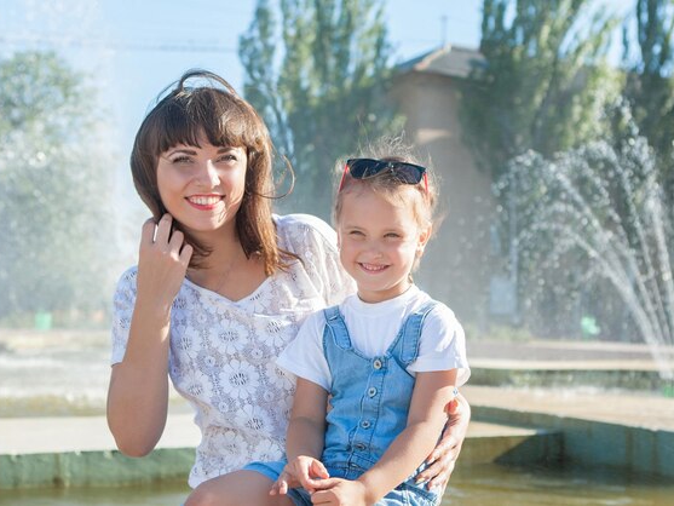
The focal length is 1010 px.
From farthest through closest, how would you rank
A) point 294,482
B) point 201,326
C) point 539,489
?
point 539,489 → point 201,326 → point 294,482

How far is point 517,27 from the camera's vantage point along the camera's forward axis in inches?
847

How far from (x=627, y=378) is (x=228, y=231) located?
7048mm

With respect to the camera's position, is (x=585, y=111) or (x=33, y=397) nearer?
(x=33, y=397)

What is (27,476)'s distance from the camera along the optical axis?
345 cm

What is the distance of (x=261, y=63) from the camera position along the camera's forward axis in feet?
74.5

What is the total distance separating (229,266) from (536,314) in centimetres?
2010

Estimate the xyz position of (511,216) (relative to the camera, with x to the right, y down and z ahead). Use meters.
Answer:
(3.82, -0.81, 22.14)

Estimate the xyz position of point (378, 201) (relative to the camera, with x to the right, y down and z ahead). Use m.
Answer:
(0.07, -0.09, 1.82)

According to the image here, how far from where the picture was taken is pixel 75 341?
13.6 metres

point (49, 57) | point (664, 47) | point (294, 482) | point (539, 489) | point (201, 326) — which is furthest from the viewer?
point (49, 57)

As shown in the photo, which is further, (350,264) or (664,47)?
(664,47)

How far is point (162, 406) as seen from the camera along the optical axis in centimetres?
189

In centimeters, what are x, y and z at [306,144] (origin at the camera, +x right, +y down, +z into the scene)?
(-67, -241, 2252)

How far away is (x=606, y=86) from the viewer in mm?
21138

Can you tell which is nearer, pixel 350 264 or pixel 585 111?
pixel 350 264

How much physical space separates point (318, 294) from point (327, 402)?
28cm

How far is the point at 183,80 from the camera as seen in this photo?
205 centimetres

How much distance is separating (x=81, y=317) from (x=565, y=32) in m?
11.7

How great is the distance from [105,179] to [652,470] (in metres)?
15.5

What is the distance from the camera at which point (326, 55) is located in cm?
2252

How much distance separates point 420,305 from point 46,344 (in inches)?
477

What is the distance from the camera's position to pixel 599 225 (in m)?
20.9
